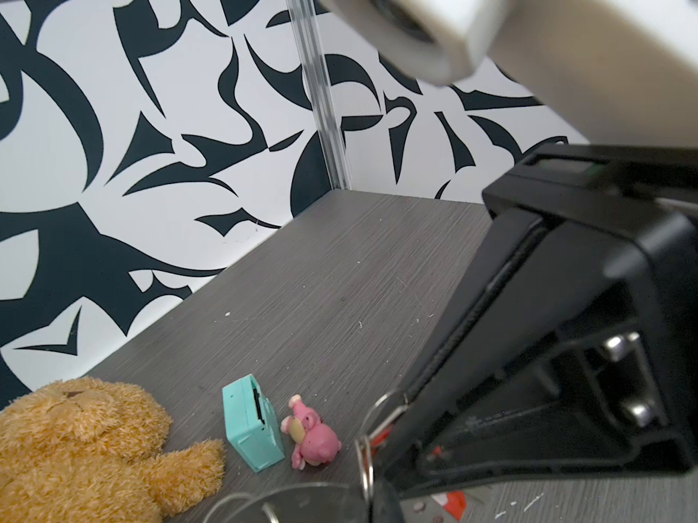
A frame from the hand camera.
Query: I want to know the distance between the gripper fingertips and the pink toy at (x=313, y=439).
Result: 22.7cm
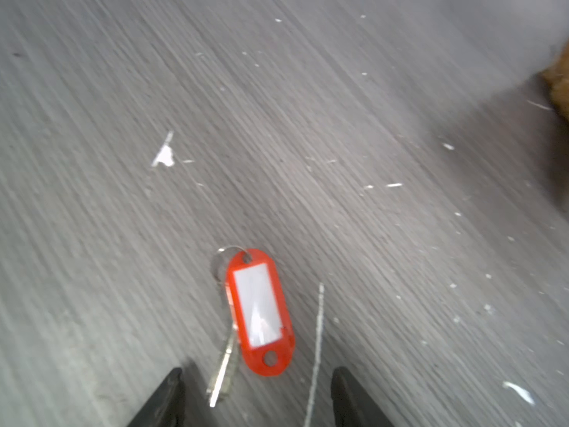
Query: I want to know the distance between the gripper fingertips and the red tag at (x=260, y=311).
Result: 2.4cm
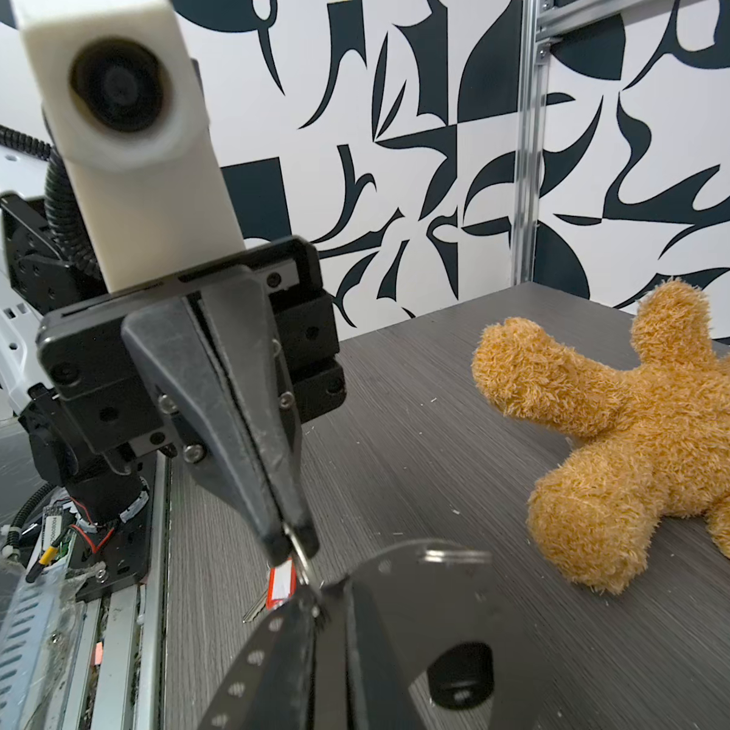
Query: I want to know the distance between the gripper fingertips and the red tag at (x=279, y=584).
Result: 26.6cm
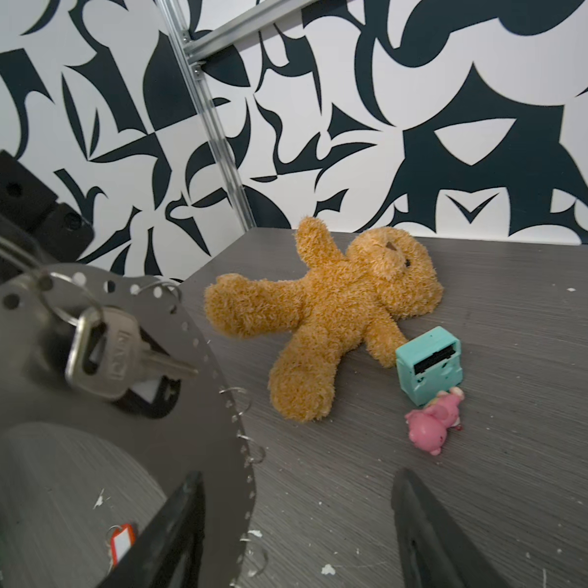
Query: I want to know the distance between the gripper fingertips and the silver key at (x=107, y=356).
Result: 6.4cm
